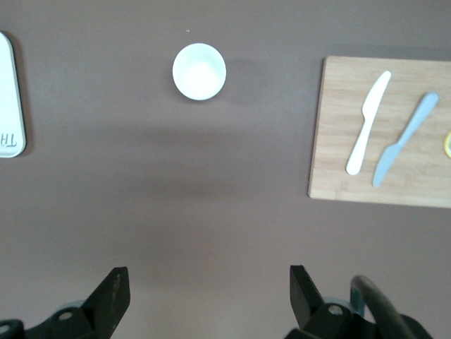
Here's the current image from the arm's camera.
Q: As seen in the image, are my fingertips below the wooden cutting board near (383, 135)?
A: Yes.
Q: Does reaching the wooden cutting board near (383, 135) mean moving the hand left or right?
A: Going by the photo, right.
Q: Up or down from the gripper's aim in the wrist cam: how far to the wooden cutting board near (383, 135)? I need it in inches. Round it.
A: Estimate: 3 inches up.
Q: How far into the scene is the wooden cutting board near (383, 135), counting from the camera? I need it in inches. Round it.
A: Its depth is about 18 inches.
